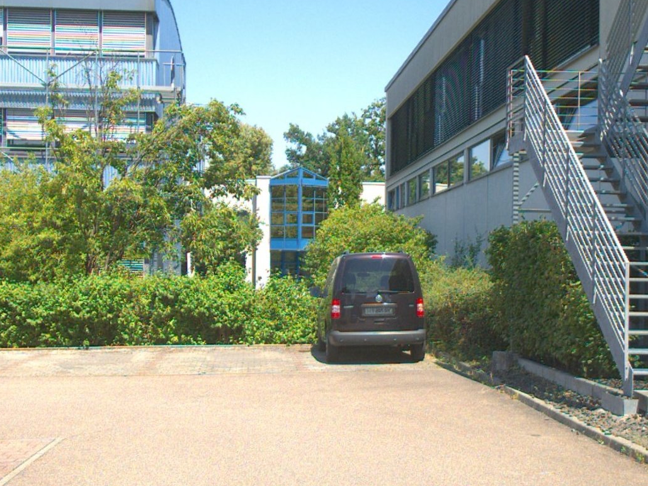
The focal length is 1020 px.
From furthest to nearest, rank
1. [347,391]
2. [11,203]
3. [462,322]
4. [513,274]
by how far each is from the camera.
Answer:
[11,203], [462,322], [513,274], [347,391]

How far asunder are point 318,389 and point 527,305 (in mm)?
3150

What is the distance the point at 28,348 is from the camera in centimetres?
2136

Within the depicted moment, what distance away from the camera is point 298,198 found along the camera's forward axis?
2709 inches

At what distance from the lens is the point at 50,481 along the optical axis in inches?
311

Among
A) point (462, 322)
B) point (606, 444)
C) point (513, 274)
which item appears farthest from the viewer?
point (462, 322)

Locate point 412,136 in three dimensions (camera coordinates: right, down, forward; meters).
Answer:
(3.51, -4.04, 40.78)

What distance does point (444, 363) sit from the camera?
1689 cm

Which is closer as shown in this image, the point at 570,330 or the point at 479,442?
the point at 479,442

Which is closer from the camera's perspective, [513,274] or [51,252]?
[513,274]

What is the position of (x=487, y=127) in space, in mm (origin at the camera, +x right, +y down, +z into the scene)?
(4305, -2911, 27006)

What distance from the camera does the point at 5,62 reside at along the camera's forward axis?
32.6 metres

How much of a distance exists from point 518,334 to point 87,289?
1008 centimetres

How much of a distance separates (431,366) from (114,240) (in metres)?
8.71

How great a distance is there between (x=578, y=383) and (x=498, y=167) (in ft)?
46.5

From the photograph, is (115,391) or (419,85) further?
(419,85)

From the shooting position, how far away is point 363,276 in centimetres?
1737

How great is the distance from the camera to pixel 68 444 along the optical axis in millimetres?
9931

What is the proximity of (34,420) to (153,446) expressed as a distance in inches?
102

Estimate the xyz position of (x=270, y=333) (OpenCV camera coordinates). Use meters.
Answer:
(-1.14, 1.84, 21.56)

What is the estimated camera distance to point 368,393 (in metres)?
13.5

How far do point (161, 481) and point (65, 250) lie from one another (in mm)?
15985

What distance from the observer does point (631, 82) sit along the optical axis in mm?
16580
